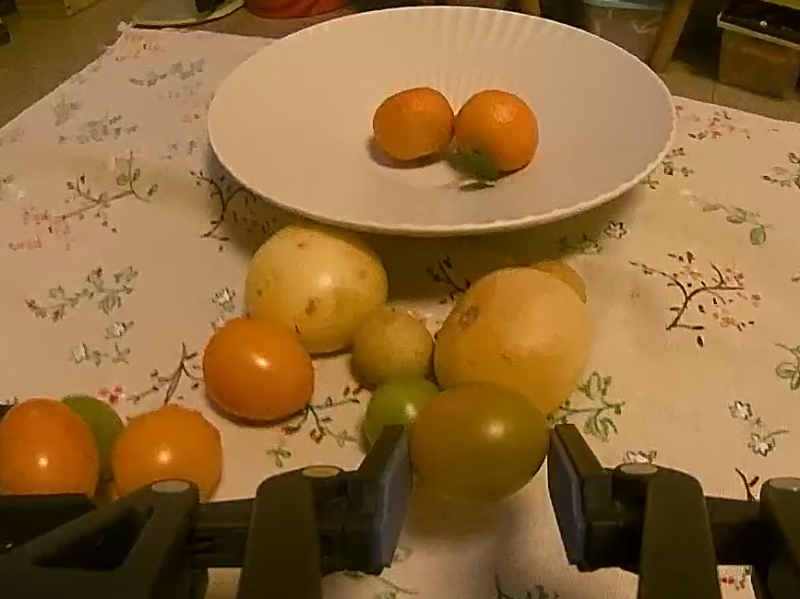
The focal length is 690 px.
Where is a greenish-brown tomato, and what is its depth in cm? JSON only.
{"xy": [480, 441], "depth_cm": 13.7}
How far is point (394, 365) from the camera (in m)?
0.221
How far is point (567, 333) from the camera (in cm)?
20.1
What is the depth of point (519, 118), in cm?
29.3
